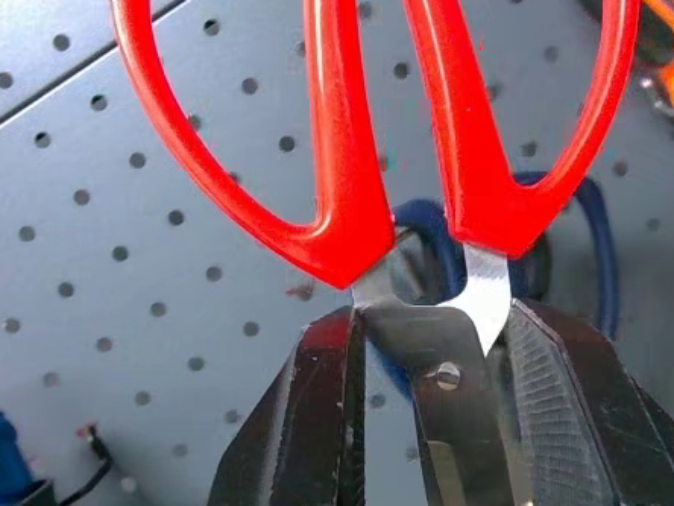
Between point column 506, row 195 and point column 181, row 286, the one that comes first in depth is point column 506, row 195.
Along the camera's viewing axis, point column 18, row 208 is 0.24 m out.
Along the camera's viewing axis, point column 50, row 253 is 0.24 m out.
